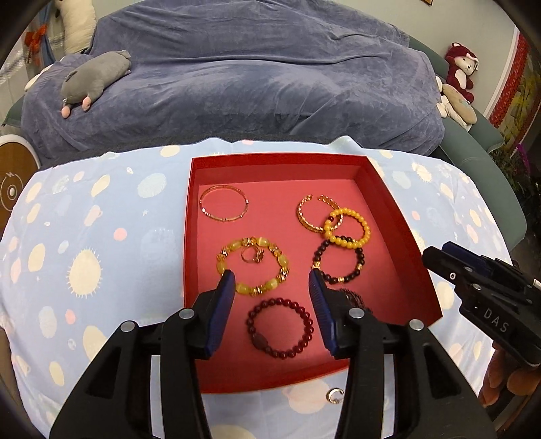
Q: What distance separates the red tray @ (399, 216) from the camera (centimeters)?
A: 22.0 centimeters
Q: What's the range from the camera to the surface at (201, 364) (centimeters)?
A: 14.7 centimeters
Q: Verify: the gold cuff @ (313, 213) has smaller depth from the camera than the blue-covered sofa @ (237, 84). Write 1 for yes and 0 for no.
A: 1
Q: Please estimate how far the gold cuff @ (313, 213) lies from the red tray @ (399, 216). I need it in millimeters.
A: 111 millimeters
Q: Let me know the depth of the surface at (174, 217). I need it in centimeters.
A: 23.5 centimeters
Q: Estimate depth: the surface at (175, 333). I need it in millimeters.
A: 63 millimeters
